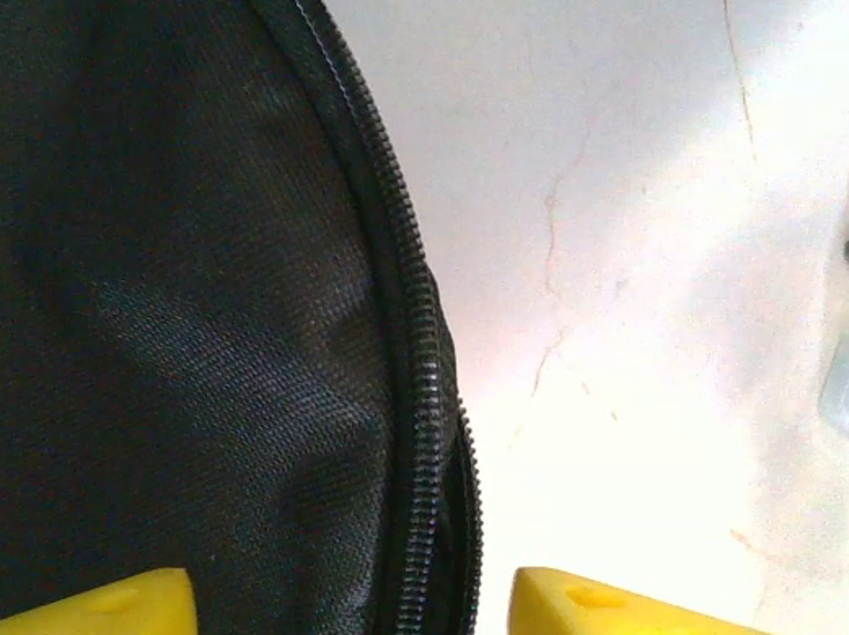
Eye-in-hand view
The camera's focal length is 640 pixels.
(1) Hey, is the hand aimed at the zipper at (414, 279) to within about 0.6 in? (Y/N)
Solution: N
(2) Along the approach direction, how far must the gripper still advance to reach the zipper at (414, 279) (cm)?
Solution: Approximately 5.8 cm.
